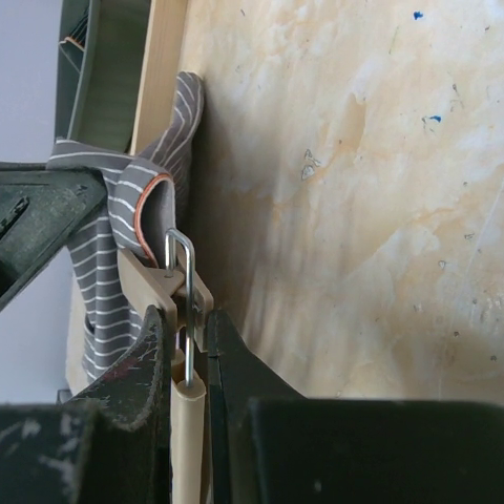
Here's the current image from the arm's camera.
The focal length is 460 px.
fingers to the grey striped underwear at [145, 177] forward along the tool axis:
48 millimeters
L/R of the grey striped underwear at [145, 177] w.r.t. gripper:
Left
